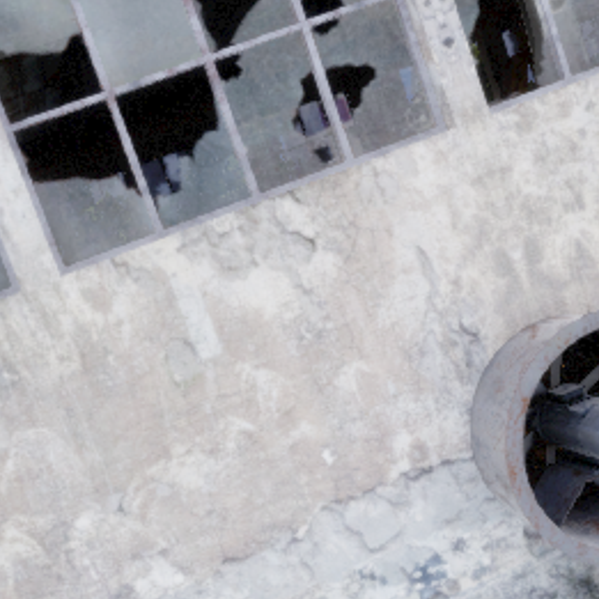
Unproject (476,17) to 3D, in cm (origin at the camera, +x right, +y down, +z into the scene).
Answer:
(506, -859, 2464)

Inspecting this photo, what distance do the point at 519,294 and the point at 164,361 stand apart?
333 cm

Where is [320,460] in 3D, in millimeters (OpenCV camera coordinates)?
(129, 1443, 6692)

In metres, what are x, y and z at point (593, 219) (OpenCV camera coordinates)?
(2.57, -0.71, 7.55)

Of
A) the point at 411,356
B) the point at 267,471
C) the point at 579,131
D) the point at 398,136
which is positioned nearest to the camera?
the point at 267,471

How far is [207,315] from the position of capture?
20.7 feet

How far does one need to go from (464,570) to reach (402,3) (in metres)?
5.18

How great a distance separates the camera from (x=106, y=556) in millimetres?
6044

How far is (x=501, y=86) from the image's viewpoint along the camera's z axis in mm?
25047

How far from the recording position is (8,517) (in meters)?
5.75

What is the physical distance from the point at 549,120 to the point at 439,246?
1542 mm

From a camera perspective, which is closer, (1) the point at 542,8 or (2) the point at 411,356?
(2) the point at 411,356

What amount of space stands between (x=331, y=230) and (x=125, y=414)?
2.41m

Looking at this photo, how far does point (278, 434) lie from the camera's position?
21.5 feet

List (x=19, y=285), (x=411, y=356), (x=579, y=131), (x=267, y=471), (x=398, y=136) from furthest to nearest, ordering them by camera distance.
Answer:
(x=398, y=136)
(x=579, y=131)
(x=411, y=356)
(x=267, y=471)
(x=19, y=285)

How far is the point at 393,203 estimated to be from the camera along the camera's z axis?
688 centimetres

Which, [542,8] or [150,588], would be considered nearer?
[150,588]

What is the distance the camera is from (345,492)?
678 cm

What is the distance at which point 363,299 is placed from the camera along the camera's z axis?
22.3 feet

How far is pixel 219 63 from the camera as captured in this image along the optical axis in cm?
2353

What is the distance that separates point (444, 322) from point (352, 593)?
8.47 feet

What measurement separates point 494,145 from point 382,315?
184 cm

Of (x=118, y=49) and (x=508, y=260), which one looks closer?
(x=508, y=260)
